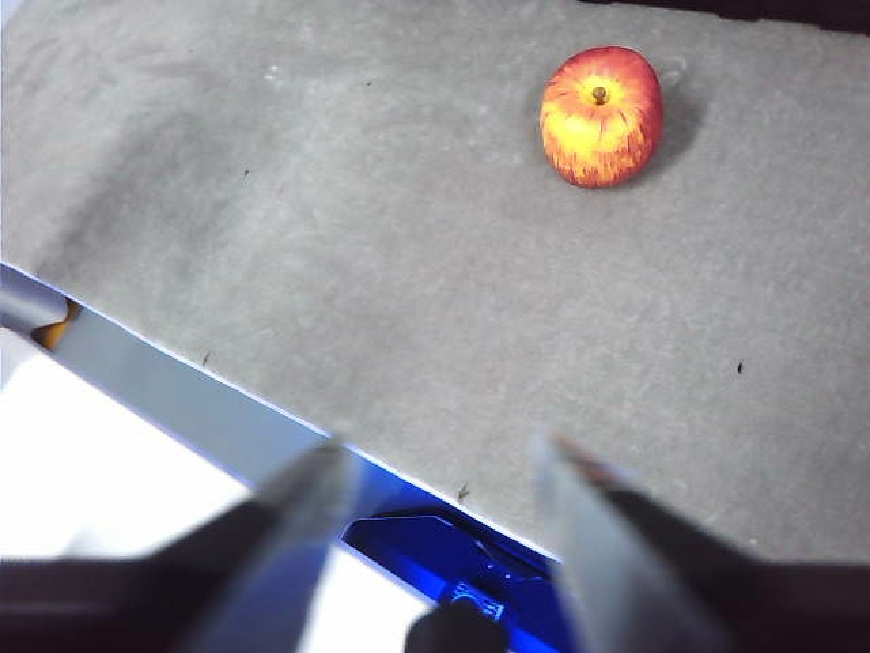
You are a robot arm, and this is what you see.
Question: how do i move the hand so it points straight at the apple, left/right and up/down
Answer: To aim the arm at the apple, jog it 8 centimetres right and 6 centimetres up.

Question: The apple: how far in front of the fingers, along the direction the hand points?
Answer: Depth-wise, along the approach, the apple lies in front of the fingers by 23 centimetres.

